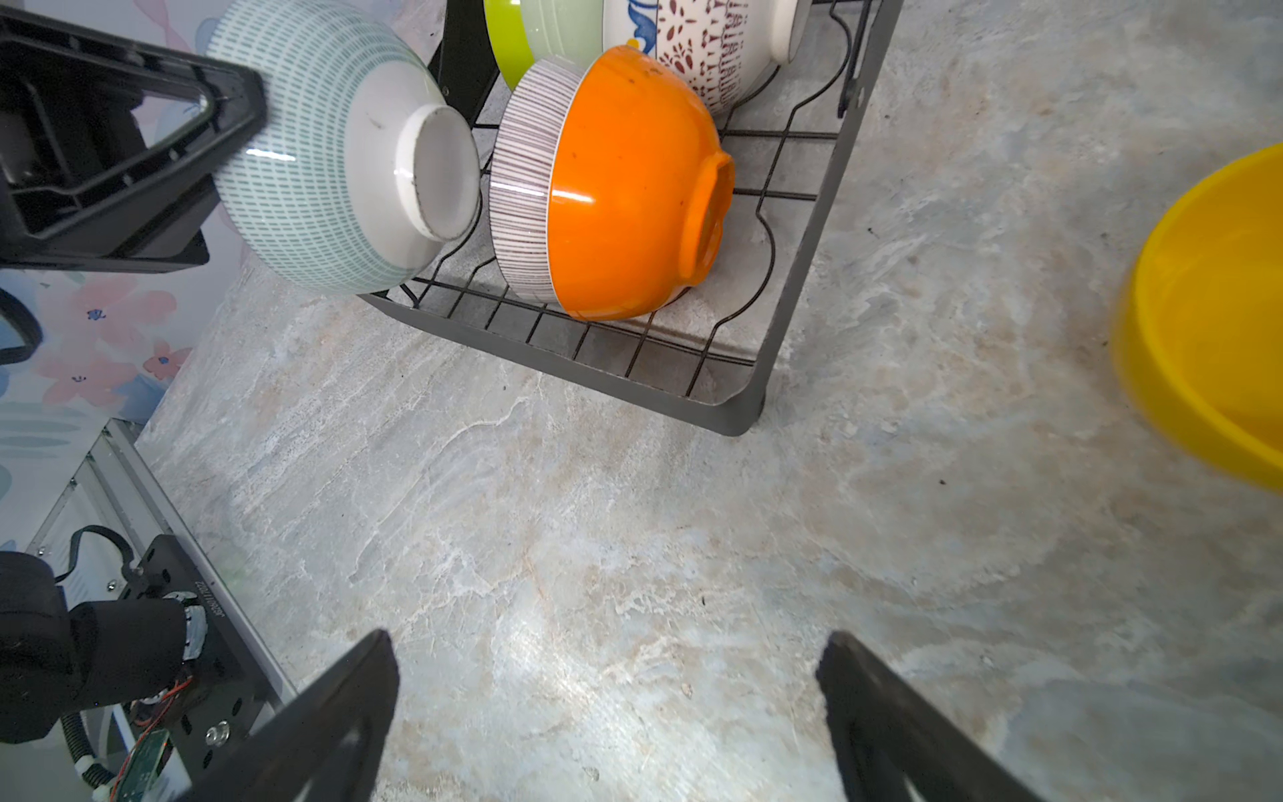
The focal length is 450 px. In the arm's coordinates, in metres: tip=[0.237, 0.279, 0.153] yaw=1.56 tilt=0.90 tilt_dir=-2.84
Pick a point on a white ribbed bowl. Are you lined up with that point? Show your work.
White ribbed bowl: at (541, 98)
Where the gripper would land if it went straight down: (722, 622)
Error right in the image ~ -0.042 m
Error up in the image ~ 0.201 m
Image right, in the arm's axes = (cos(yaw), sin(yaw)) = (cos(1.56), sin(1.56)) = (0.011, 1.000)
Image up, in the arm's axes = (-sin(yaw), cos(yaw)) = (-1.000, 0.011)
Move = error right * image right + error up * image up = -0.042 * (0.011, 1.000) + 0.201 * (-1.000, 0.011) = (-0.201, -0.040) m
Goal = tip + move = (0.237, 0.279) + (-0.201, -0.040) = (0.036, 0.239) m
Length of the move = sqrt((-0.201)**2 + (-0.040)**2) = 0.205 m
Lined up (within 0.02 m)? 0.205 >= 0.02, so no
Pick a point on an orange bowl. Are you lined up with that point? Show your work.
Orange bowl: at (643, 171)
Where the gripper would land if it went straight down: (722, 622)
Error right in the image ~ -0.002 m
Error up in the image ~ 0.166 m
Image right, in the arm's axes = (cos(yaw), sin(yaw)) = (cos(1.56), sin(1.56)) = (0.011, 1.000)
Image up, in the arm's axes = (-sin(yaw), cos(yaw)) = (-1.000, 0.011)
Move = error right * image right + error up * image up = -0.002 * (0.011, 1.000) + 0.166 * (-1.000, 0.011) = (-0.166, 0.000) m
Goal = tip + move = (0.237, 0.279) + (-0.166, 0.000) = (0.071, 0.279) m
Length of the move = sqrt((-0.166)**2 + 0.000**2) = 0.166 m
Lined up (within 0.02 m)? 0.166 >= 0.02, so no
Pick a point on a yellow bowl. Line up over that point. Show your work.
Yellow bowl: at (505, 29)
Where the gripper would land if it went straight down: (722, 622)
Error right in the image ~ -0.084 m
Error up in the image ~ 0.300 m
Image right, in the arm's axes = (cos(yaw), sin(yaw)) = (cos(1.56), sin(1.56)) = (0.011, 1.000)
Image up, in the arm's axes = (-sin(yaw), cos(yaw)) = (-1.000, 0.011)
Move = error right * image right + error up * image up = -0.084 * (0.011, 1.000) + 0.300 * (-1.000, 0.011) = (-0.301, -0.081) m
Goal = tip + move = (0.237, 0.279) + (-0.301, -0.081) = (-0.064, 0.198) m
Length of the move = sqrt((-0.301)**2 + (-0.081)**2) = 0.312 m
Already lined up (within 0.02 m)? 0.312 >= 0.02, so no
